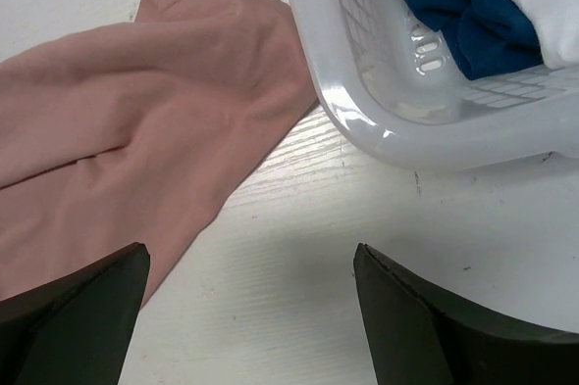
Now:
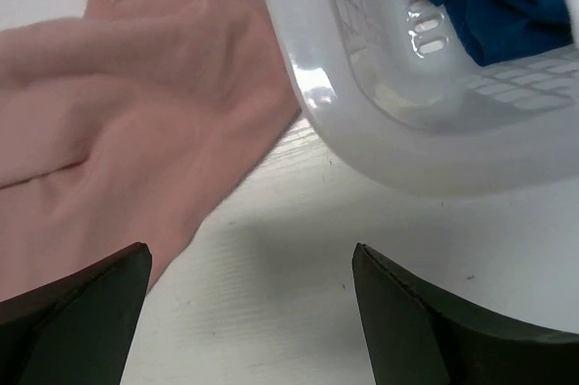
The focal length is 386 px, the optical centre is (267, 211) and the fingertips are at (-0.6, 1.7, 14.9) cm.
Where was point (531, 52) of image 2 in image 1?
[510, 69]
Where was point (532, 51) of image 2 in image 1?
[511, 68]
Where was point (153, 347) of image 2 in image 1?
[178, 328]
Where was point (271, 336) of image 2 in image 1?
[287, 321]
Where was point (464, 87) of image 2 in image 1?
[457, 97]
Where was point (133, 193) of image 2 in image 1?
[168, 172]
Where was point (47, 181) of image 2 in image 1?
[93, 161]
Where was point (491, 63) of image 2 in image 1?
[478, 77]
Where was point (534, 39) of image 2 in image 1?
[512, 58]
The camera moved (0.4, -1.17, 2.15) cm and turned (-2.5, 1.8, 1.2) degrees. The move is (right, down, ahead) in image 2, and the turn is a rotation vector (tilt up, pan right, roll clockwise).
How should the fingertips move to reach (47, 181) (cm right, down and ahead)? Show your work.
Same point in image 1: (93, 161)
Lens distortion: too large to triangulate
Estimated depth: about 23.1 cm
Right of the camera = (x - centre x) * depth / focal length = (47 - 267) * 23.1 / 386 = -13.2 cm
Down from the camera = (y - centre y) * depth / focal length = (181 - 211) * 23.1 / 386 = -1.8 cm
From the fingertips = (right, down, depth) - fingertips = (-13.2, -1.8, 23.1) - (-0.6, 1.7, 14.9) = (-12.6, -3.5, 8.2) cm
Would the fingertips close on that exact spot? no
